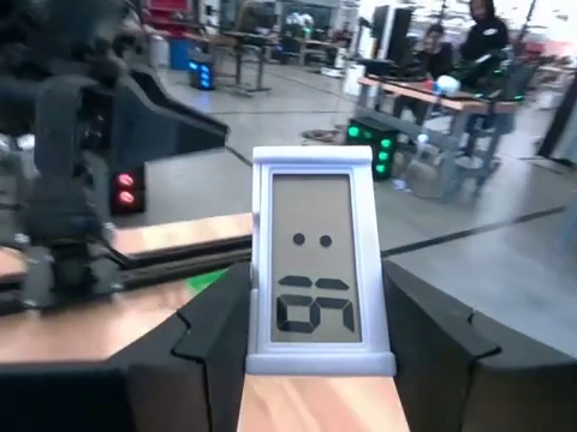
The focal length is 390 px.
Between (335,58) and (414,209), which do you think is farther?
(335,58)

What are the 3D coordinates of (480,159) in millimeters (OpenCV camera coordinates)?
(1763, -526, 3601)

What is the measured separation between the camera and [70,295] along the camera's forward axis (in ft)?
1.748

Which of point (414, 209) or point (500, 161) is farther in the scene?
point (500, 161)

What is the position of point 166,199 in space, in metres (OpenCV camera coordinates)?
(-0.883, -0.118, 2.798)

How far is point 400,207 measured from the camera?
10.402 feet

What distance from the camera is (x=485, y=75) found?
3.149 meters

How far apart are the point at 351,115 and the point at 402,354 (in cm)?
391.1

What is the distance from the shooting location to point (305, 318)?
9.6 centimetres

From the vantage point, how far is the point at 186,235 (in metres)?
0.752

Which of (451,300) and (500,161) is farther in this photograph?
(500,161)

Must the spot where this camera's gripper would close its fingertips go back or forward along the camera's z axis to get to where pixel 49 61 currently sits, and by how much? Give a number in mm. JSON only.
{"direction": "forward", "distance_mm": 139}

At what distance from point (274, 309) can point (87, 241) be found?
520 mm

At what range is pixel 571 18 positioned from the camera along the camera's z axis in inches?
183.08

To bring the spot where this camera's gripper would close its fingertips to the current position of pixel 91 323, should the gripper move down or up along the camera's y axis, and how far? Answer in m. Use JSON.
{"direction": "down", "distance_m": 0.128}

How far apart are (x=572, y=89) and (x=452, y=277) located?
351.0cm

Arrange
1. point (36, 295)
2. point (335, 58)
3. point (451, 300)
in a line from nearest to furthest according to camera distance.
point (451, 300) < point (36, 295) < point (335, 58)

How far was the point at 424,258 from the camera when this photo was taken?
248.1 cm

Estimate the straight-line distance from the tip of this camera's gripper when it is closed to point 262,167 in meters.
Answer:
0.036

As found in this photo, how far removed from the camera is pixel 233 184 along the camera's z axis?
10.547 feet

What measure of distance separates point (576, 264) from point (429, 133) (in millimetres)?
1432

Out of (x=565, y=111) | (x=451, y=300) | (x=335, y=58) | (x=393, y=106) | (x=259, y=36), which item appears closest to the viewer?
(x=451, y=300)

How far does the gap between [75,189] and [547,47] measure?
19.425 ft

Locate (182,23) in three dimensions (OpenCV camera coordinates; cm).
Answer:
(-163.2, -295.8, 589.3)

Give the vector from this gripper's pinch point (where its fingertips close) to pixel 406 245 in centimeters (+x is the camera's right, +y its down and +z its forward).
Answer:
(77.9, 17.8, 250.4)

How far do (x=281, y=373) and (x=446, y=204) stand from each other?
11.507 ft

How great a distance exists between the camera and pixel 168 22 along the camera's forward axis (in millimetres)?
5909
